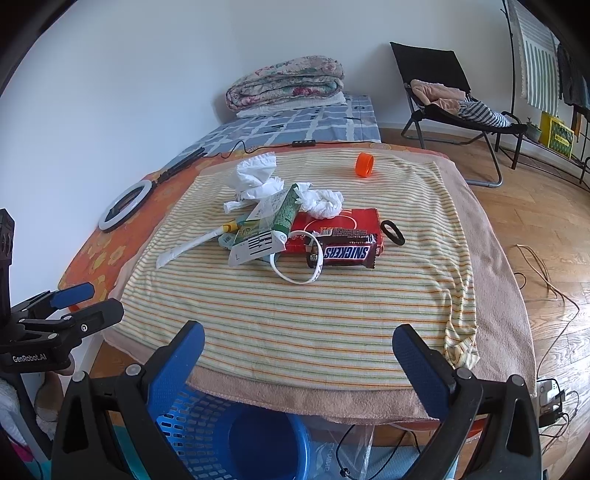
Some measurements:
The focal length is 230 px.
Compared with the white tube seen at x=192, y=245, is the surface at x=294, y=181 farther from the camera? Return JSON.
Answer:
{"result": true}
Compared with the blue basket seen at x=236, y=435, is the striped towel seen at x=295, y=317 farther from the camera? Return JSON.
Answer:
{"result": false}
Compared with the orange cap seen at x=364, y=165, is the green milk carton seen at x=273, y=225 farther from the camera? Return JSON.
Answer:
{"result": false}
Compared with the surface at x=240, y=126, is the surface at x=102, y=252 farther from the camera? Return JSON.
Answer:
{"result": false}
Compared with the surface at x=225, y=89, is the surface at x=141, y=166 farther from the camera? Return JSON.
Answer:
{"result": false}
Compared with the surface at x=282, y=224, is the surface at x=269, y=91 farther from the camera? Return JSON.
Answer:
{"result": true}
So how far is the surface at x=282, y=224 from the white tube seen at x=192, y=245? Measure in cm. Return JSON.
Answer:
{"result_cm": 17.0}
